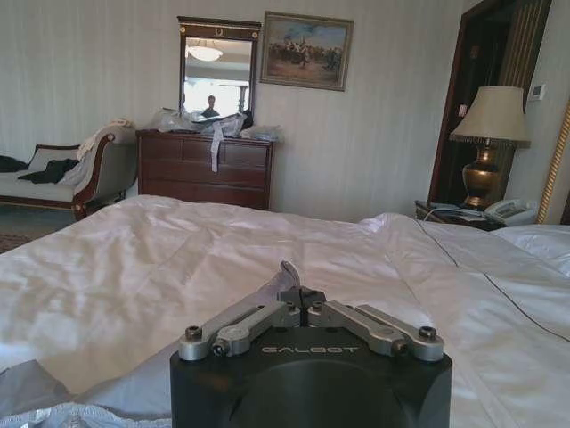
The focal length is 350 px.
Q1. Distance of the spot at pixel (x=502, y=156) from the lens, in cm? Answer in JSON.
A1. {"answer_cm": 221.7}

